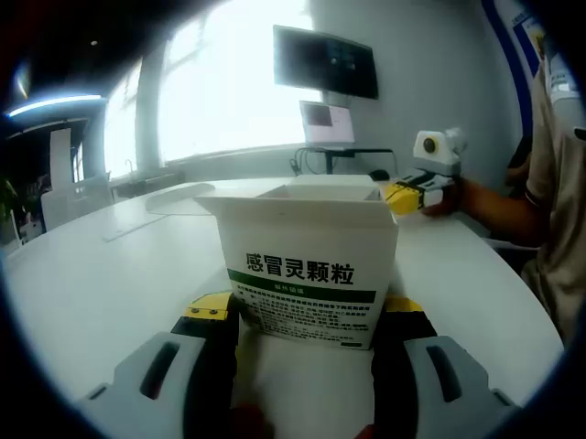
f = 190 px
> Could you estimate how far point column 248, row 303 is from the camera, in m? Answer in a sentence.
From where the picture was taken, point column 248, row 303 is about 0.101 meters away.
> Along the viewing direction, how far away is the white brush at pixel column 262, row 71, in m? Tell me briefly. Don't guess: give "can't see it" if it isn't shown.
can't see it
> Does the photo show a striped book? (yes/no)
no
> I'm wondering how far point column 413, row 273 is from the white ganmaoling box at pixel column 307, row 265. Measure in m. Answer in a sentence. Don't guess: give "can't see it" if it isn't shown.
A straight line from the white ganmaoling box at pixel column 307, row 265 to point column 413, row 273 would be 0.141 meters long.
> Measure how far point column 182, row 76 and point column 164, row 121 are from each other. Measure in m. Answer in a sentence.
The distance of point column 182, row 76 from point column 164, row 121 is about 0.535 meters.
